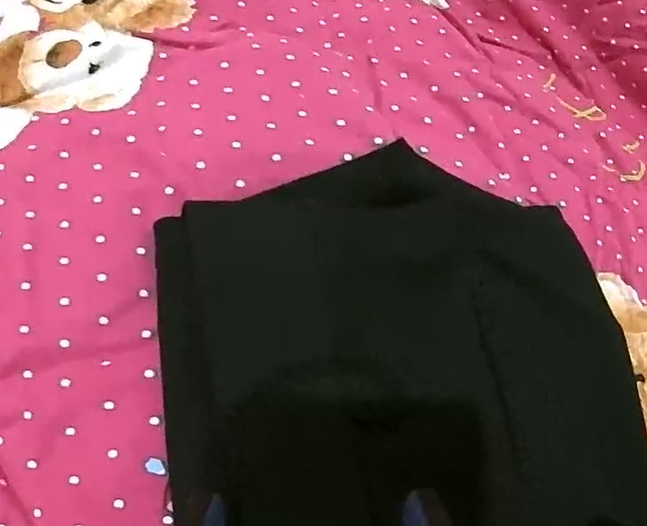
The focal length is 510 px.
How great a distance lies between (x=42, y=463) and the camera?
166 mm

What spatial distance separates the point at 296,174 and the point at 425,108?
10.5 cm

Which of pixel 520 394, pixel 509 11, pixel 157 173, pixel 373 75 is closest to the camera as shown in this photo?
pixel 520 394

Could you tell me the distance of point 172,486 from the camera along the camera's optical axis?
0.167m

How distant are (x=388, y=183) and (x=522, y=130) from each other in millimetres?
130

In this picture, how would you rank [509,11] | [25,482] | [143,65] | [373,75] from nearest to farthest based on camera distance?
[25,482], [143,65], [373,75], [509,11]

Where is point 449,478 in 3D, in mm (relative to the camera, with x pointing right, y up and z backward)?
(50, -83, -182)

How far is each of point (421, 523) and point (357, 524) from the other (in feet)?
0.269

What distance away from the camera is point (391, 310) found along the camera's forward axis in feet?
0.701

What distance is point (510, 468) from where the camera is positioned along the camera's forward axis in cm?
18.9

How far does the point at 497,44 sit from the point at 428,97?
0.118m

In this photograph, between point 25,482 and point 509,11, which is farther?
point 509,11

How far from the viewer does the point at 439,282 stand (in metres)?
0.223

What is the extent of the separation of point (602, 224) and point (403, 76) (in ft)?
0.502

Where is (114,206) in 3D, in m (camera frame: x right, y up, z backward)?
(-0.095, 0.029, -0.221)

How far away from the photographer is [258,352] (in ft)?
0.641

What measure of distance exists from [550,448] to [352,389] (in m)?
0.093

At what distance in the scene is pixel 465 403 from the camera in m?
0.200

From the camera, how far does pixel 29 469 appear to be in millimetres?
163

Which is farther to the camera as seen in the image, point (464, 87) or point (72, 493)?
point (464, 87)

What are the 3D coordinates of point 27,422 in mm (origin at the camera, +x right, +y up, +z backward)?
(-120, -59, -172)

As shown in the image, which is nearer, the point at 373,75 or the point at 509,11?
the point at 373,75

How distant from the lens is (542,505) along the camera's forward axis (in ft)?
0.596
